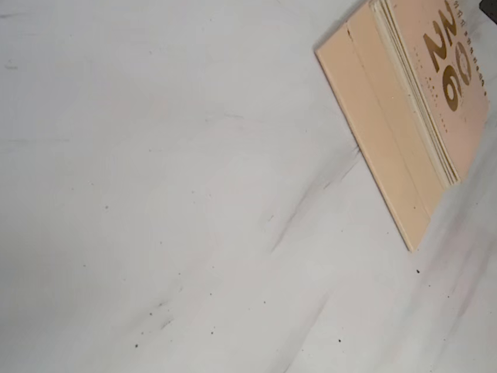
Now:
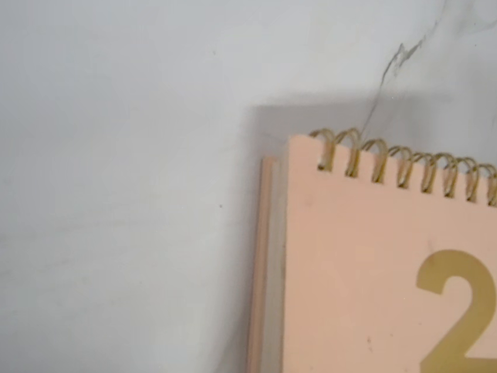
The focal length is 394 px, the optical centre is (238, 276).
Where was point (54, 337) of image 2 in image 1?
[253, 156]
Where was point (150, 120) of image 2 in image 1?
[284, 91]
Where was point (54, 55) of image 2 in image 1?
[258, 64]
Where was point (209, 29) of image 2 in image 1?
[305, 61]
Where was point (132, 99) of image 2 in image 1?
[279, 82]
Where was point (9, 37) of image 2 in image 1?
[247, 57]
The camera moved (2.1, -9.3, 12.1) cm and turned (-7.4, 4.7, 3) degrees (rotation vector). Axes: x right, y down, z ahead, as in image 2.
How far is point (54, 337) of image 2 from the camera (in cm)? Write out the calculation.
Match in image 1: (253, 156)
Lens distortion: small, but non-square pixels can throw off triangulation
Depth by eye ≈ 7.1 cm
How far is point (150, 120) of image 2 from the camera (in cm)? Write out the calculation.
Match in image 1: (284, 91)
Lens distortion: small, but non-square pixels can throw off triangulation
Depth by eye ≈ 8.4 cm
